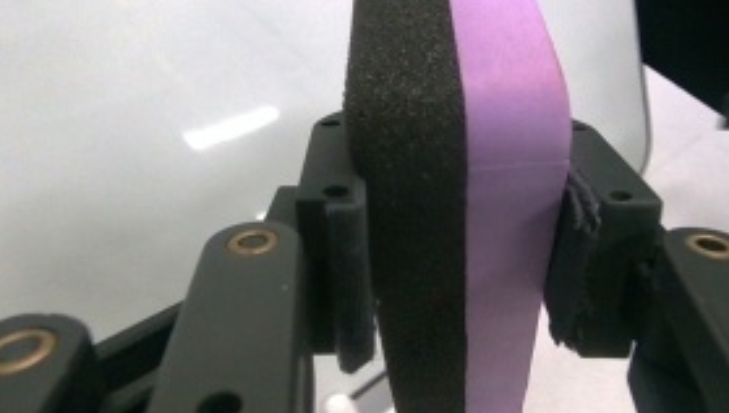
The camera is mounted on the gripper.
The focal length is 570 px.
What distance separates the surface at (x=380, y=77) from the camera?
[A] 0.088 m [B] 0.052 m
A
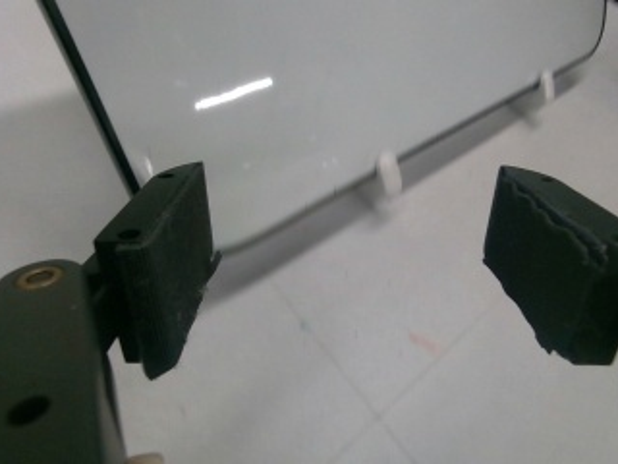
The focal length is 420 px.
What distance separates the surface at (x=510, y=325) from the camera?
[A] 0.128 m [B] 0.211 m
B
